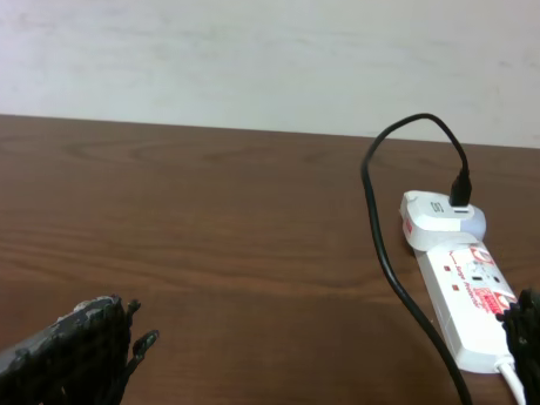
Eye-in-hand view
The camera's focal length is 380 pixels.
(1) Current distance from fingertips to the white adapter? No need to be exact.
Solution: The white adapter lies roughly 10 inches from the fingertips.
